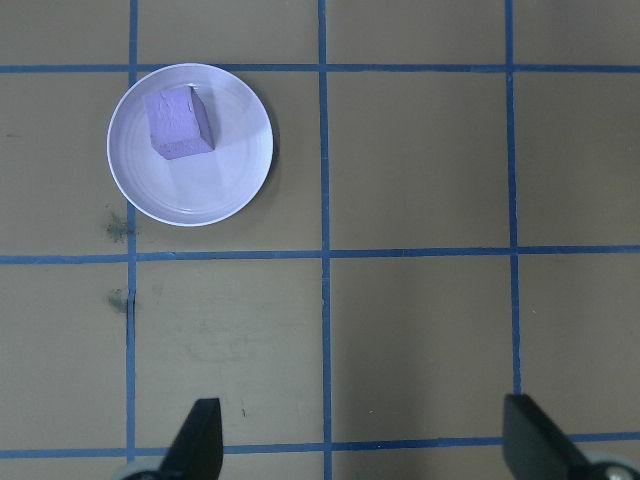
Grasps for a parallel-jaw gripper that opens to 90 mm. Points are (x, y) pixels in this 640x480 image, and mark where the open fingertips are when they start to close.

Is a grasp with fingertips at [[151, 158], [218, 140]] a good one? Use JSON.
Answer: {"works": true}

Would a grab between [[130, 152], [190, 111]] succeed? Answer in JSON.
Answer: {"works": false, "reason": "finger_hits_object"}

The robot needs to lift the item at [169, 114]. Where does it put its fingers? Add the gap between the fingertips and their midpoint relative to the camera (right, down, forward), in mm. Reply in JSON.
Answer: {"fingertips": [[147, 131], [213, 117]], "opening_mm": 79, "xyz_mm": [-173, -134, 550]}

